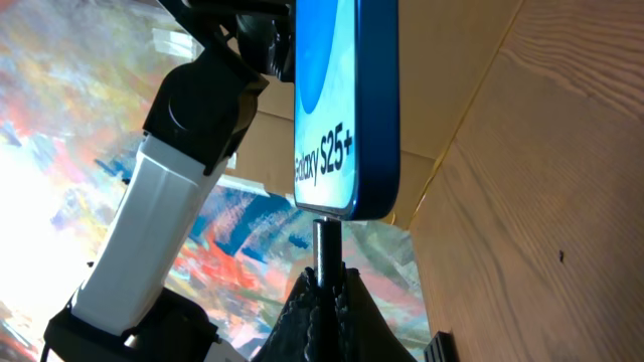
Does the point at (244, 244) appear deeper in the image than the point at (147, 197)? (Y/N)
=> Y.
Tell me the distance from the viewpoint to the point at (109, 279).
=> About 26.4 centimetres.
Is it the case that the point at (371, 272) lies farther from the camera than the point at (92, 74)? (Y/N)
=> Y.
How much distance separates the camera from the point at (96, 266)?
=> About 26.1 centimetres.
Distance of the point at (86, 250) from camera < 200 centimetres? (Y/N)
=> Y.
